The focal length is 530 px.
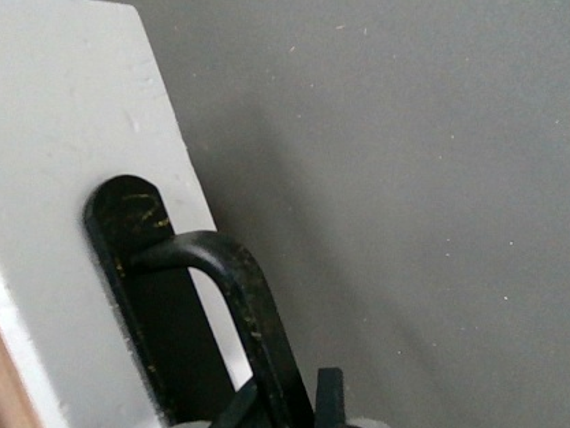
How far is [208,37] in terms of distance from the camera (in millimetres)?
309

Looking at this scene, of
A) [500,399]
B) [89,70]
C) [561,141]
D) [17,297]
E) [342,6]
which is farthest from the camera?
[500,399]

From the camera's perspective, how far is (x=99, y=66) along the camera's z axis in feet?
0.548

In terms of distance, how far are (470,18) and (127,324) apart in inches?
8.39

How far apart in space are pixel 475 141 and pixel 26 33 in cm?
20.8

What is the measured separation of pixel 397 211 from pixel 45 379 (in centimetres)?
20.6

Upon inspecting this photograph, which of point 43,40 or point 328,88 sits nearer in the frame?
point 43,40

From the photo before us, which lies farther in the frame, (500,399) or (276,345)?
(500,399)

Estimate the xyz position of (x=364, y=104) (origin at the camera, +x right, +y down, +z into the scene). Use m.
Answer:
(0.043, -0.059, 0.287)

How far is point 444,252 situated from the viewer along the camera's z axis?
0.955ft

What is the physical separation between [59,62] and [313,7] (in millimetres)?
164

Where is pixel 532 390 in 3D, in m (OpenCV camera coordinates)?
(0.143, 0.102, 0.292)

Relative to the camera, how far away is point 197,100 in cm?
32.2

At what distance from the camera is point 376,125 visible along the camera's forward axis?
0.287 m

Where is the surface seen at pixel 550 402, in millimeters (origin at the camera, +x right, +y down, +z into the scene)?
(153, 109, 291)

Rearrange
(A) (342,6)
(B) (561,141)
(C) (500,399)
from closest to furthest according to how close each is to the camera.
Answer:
1. (B) (561,141)
2. (A) (342,6)
3. (C) (500,399)

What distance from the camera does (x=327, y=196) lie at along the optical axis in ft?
1.010

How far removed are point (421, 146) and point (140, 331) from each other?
0.186 m

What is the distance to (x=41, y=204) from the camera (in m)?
0.143

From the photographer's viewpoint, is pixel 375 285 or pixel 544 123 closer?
pixel 544 123

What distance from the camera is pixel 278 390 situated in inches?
5.41

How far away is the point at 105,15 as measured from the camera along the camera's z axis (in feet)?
0.572

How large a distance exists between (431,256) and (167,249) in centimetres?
18.5
